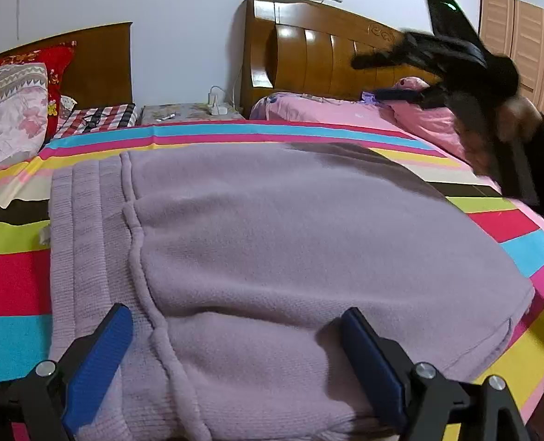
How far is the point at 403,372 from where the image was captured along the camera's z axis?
67mm

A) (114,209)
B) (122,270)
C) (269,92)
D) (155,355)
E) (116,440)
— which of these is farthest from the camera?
(269,92)

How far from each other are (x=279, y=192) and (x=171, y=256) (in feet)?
0.244

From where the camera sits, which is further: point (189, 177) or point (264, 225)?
point (189, 177)

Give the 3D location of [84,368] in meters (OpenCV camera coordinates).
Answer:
(-0.051, 0.041, 0.059)

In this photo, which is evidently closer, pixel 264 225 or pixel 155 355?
pixel 155 355

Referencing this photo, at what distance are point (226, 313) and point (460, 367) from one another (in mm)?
107

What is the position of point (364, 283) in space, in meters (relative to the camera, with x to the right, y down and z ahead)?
(0.044, 0.029, 0.127)

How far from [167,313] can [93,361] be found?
0.037 meters

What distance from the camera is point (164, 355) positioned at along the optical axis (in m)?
0.083

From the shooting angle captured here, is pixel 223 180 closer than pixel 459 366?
No

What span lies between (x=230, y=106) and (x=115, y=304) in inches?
62.16

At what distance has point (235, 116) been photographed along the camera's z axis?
125.5cm

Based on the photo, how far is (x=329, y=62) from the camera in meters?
1.427

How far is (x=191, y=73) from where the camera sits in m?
1.352

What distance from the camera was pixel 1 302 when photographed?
0.117 metres

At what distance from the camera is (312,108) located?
1.142 m

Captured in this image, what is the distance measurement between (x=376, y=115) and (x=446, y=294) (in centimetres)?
137.9

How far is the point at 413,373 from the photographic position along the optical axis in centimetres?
6.6

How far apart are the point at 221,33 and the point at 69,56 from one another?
79.3cm

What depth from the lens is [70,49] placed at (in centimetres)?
94.9

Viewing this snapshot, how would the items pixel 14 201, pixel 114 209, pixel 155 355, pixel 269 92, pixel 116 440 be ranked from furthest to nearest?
pixel 269 92 > pixel 14 201 > pixel 114 209 > pixel 155 355 > pixel 116 440

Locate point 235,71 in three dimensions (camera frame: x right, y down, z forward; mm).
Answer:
(-183, -837, 1436)
